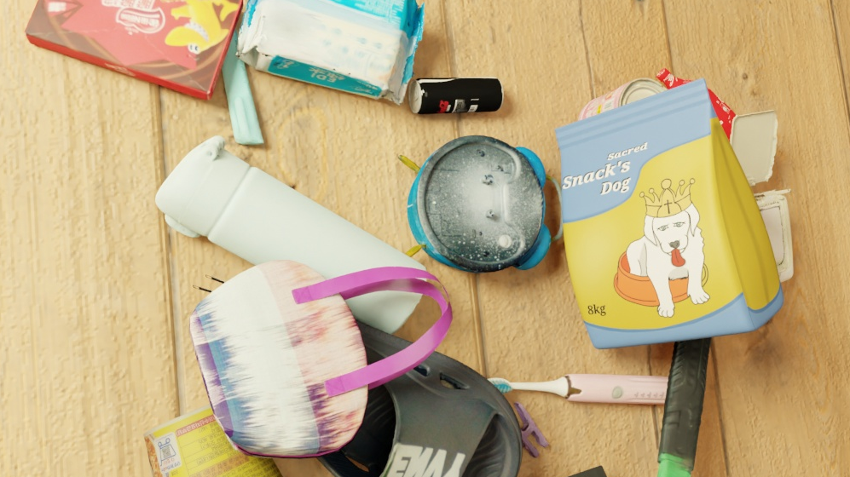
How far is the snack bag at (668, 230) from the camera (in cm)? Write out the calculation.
Opposite edges: (618, 107), (696, 340)
Actual span across the line of sight ≈ 21.4 cm
Span in pixels = √((696 − 618)² + (340 − 107)²) = 246 px
Focal length ≈ 780 px
Distance = focal length × actual span / span in pixels = 780 × 21.4 / 246 = 67.9 cm
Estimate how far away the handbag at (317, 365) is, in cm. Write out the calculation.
Opposite edges: (189, 325), (450, 325)
Actual span across the line of sight ≈ 17.9 cm
Span in pixels = 450 − 189 = 261 px
Distance = focal length × actual span / span in pixels = 780 × 17.9 / 261 = 53.5 cm
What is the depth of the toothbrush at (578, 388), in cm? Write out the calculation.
Opposite edges: (493, 384), (667, 391)
Actual span across the line of sight ≈ 16.0 cm
Span in pixels = √((667 − 493)² + (391 − 384)²) = 174 px
Distance = focal length × actual span / span in pixels = 780 × 16.0 / 174 = 71.7 cm
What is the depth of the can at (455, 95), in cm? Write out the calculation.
Opposite edges: (408, 96), (503, 93)
Actual span across the line of sight ≈ 8.5 cm
Span in pixels = √((503 − 408)² + (96 − 93)²) = 95 px
Distance = focal length × actual span / span in pixels = 780 × 8.5 / 95 = 69.8 cm
